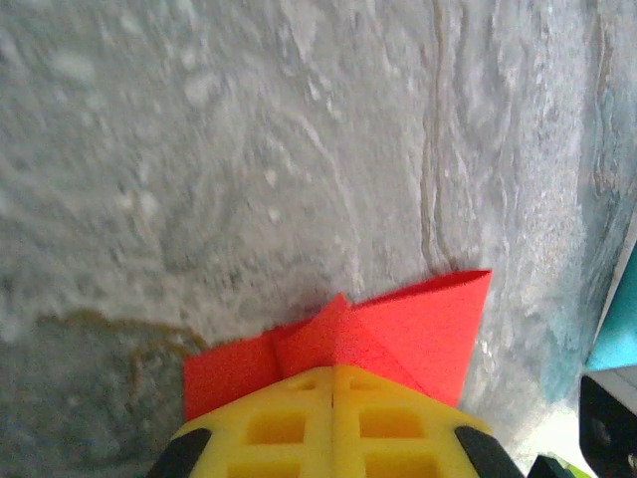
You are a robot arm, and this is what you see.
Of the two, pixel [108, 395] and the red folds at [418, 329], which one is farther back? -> The red folds at [418, 329]
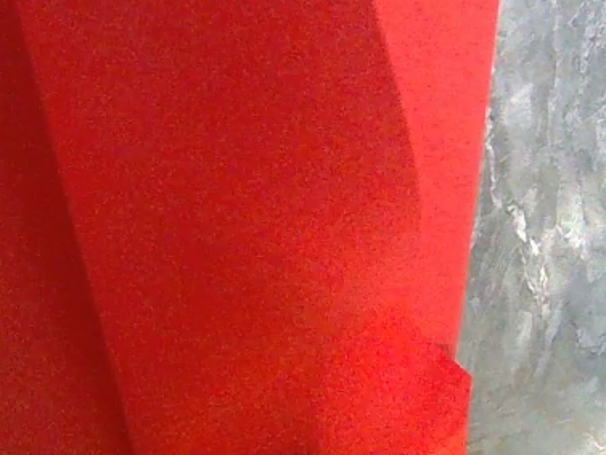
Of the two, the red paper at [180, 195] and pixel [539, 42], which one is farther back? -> Pixel [539, 42]
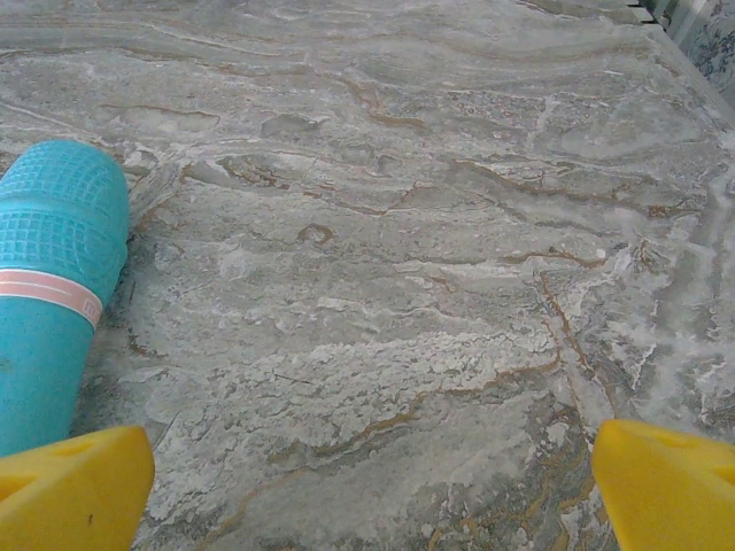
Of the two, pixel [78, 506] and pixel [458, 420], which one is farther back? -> Pixel [458, 420]
